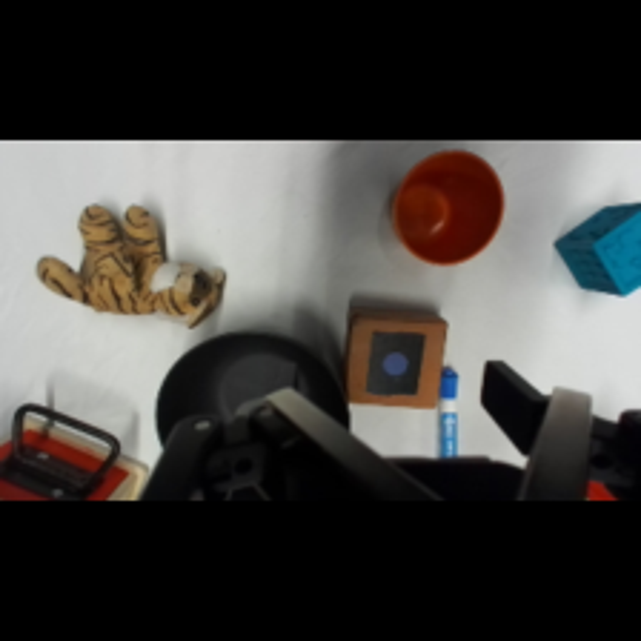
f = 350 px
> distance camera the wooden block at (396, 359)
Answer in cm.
Approx. 32.2 cm.
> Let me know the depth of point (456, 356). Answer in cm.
Approx. 35.8 cm.
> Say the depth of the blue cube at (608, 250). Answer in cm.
Approx. 28.1 cm.
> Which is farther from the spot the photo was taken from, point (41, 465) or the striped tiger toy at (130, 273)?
Point (41, 465).
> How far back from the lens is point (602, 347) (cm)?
Approx. 35.3 cm.
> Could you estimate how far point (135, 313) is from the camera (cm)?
Approx. 31.2 cm.
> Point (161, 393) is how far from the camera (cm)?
Approx. 30.9 cm.
